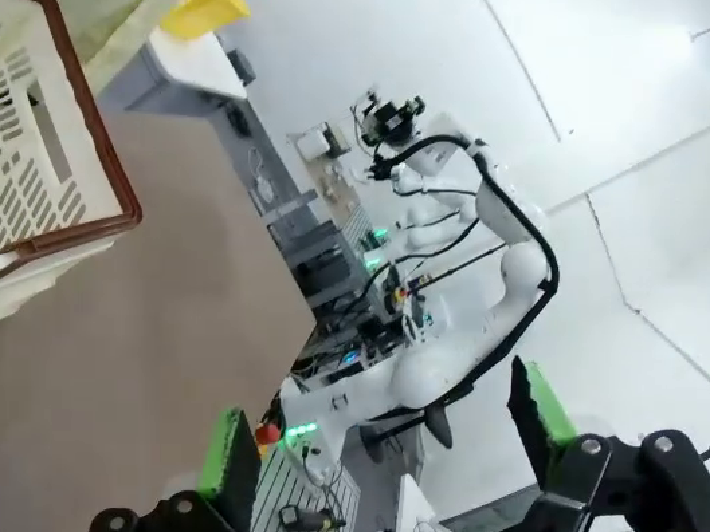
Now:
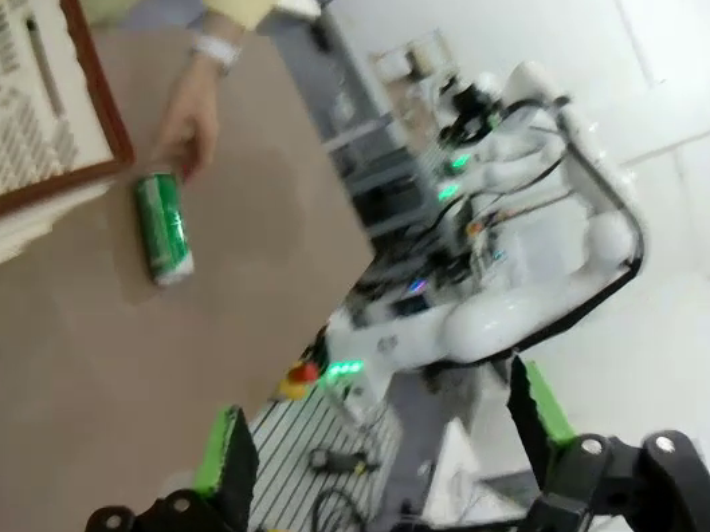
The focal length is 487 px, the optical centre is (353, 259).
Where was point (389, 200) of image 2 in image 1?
[316, 275]
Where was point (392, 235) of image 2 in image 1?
[321, 309]
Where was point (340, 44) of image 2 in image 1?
[258, 128]
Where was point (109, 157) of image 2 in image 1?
[118, 212]
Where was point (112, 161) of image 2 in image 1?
[121, 215]
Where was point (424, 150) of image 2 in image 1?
[348, 222]
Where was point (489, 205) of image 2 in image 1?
[414, 270]
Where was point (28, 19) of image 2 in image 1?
[29, 90]
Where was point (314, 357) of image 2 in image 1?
[272, 421]
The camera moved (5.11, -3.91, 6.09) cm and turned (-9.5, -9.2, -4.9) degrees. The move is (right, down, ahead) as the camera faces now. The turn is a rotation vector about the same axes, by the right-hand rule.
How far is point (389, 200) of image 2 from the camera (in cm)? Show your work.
Match in image 1: (316, 275)
Lens distortion: small
Without the rotation = (316, 275) rotated by (9.5, 9.2, 4.9) degrees = (397, 194)
Parallax in x = 397 - 389 = 8 px, too small to triangulate
Estimated depth: about 310.6 cm
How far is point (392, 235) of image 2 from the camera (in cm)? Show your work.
Match in image 1: (321, 309)
Lens distortion: small
Without the rotation = (321, 309) rotated by (9.5, 9.2, 4.9) degrees = (399, 228)
Parallax in x = 399 - 392 = 7 px, too small to triangulate
Estimated depth: about 299.1 cm
